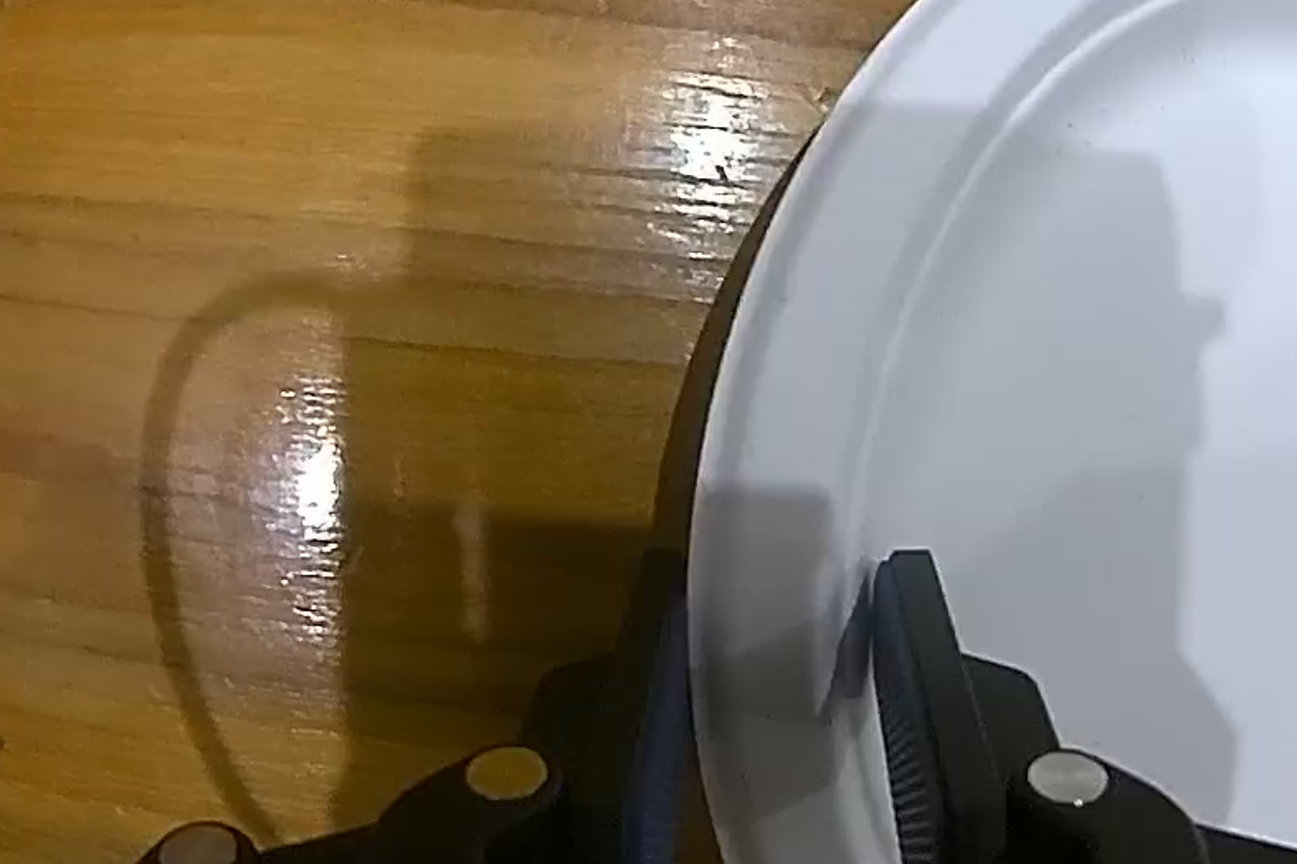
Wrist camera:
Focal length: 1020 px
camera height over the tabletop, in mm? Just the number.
135
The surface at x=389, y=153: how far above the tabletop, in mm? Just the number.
0
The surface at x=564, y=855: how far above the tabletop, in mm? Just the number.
58
